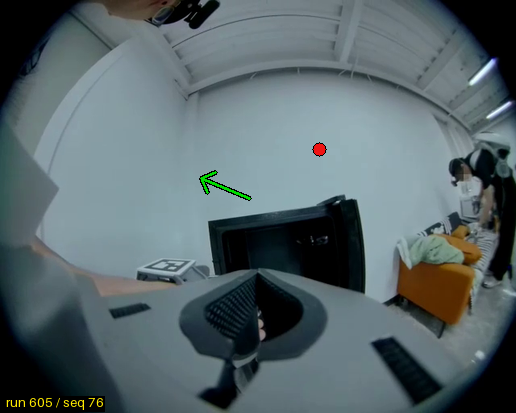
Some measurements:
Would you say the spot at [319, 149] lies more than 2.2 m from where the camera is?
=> No.
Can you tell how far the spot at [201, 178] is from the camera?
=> 0.978 m.
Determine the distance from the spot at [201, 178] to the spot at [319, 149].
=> 1.024 m.
